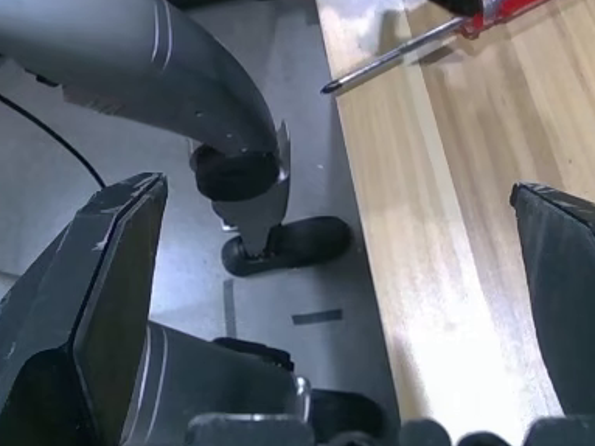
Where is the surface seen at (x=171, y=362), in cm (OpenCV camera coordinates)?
(-7.8, 8.6, 38.7)

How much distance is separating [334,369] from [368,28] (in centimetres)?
63.8

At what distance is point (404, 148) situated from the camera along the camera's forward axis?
35.5 centimetres

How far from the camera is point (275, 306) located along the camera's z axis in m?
0.964

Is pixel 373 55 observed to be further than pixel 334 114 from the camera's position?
No

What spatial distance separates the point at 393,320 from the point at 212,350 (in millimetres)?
158

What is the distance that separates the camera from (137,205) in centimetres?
10.7

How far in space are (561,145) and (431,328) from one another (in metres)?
0.127

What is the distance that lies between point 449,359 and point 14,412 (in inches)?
10.90

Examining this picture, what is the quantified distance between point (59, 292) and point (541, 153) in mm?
312

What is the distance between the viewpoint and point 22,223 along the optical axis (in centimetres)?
109.1

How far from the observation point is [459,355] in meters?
0.323

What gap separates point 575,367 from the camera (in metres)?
0.100

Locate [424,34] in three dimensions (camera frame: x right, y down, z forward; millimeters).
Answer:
(77, -114, 363)

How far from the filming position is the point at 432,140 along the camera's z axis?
1.161ft

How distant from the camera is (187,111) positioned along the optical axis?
0.511m

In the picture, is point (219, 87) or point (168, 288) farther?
point (168, 288)

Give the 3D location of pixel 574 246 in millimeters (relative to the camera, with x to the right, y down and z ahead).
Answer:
(45, 4, 100)

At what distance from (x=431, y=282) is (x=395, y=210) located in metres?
0.044

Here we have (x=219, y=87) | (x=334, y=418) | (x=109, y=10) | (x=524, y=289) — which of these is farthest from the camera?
(x=334, y=418)

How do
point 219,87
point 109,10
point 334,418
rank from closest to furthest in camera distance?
point 109,10
point 219,87
point 334,418

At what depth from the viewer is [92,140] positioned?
3.660ft

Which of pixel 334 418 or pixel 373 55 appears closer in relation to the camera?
pixel 373 55
